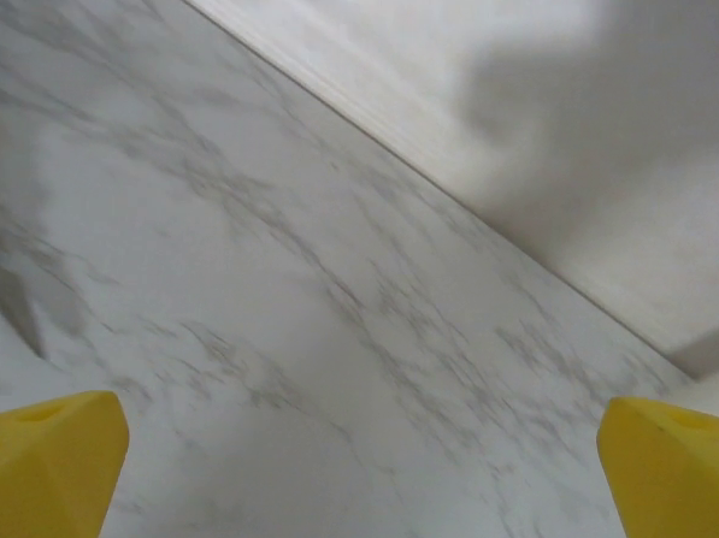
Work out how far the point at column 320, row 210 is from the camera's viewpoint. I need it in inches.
16.7
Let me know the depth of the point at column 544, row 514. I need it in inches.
14.8
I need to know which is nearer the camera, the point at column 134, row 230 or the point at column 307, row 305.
point at column 134, row 230
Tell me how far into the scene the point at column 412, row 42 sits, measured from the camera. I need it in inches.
18.7
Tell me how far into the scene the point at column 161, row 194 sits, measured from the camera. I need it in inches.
13.0
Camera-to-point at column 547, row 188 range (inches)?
22.0
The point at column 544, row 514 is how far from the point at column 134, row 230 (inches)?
14.8
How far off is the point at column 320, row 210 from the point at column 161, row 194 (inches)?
5.5
